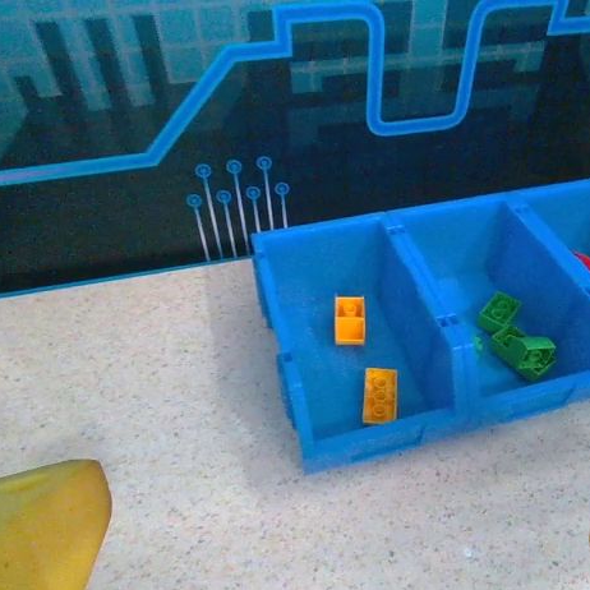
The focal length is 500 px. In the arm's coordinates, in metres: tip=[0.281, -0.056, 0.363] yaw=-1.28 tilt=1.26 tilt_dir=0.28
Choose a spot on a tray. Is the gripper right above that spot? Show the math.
Tray: pixel (382, 442)
Where the gripper would land: below the image
Error right in the image ≈ 0.037 m
Error up in the image ≈ 0.184 m
Image right, in the arm's axes = (cos(yaw), sin(yaw)) = (cos(-1.28), sin(-1.28)) = (0.287, -0.958)
Image up, in the arm's axes = (-sin(yaw), cos(yaw)) = (0.958, 0.287)
Move = error right × image right + error up × image up = 0.037 × (0.287, -0.958) + 0.184 × (0.958, 0.287) = (0.187, 0.017) m
Goal = tip + move = (0.281, -0.056) + (0.187, 0.017) = (0.468, -0.039) m
Distance to move = √(0.187² + 0.017²) = 0.188 m
Lined up (within 0.02 m)? 0.188 ≥ 0.02, so no
